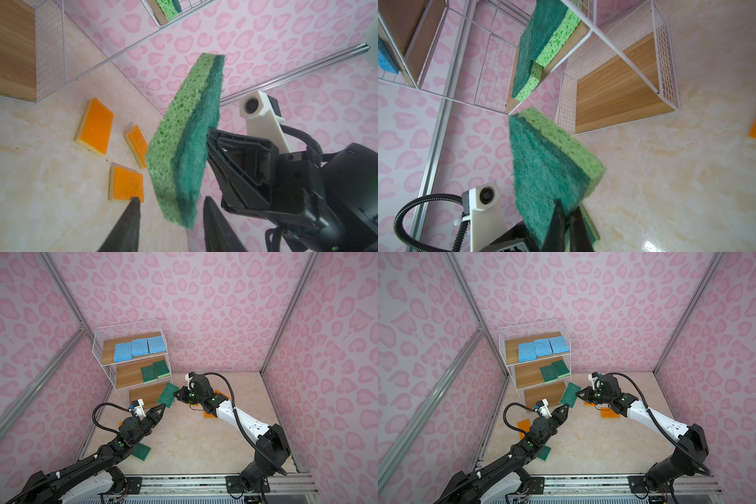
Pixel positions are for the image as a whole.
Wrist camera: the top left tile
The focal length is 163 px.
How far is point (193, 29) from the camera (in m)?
0.556
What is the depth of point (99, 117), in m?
0.386
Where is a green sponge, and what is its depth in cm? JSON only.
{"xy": [181, 143], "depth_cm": 8.4}
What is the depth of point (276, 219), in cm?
14.4
